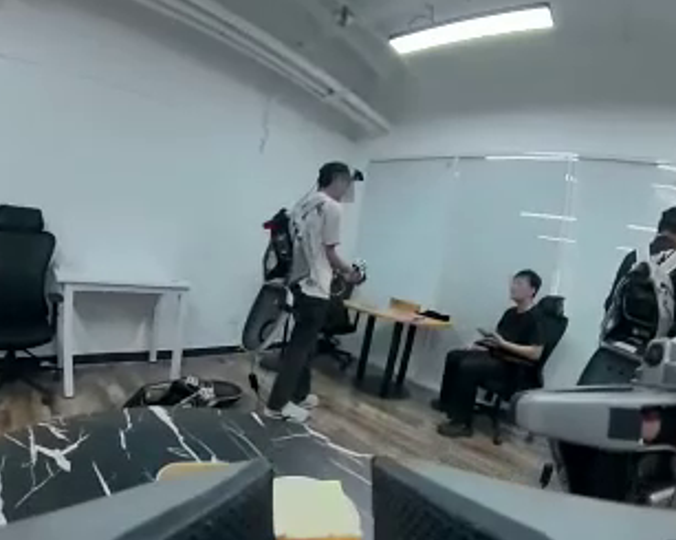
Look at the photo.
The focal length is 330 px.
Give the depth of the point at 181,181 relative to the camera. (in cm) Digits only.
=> 253.7
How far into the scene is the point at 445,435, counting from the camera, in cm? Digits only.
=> 220.4
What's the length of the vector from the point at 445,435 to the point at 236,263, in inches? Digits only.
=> 90.8
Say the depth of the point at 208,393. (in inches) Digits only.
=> 71.8
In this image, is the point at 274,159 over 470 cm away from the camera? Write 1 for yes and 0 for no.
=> 0
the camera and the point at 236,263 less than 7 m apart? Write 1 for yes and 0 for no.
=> 1
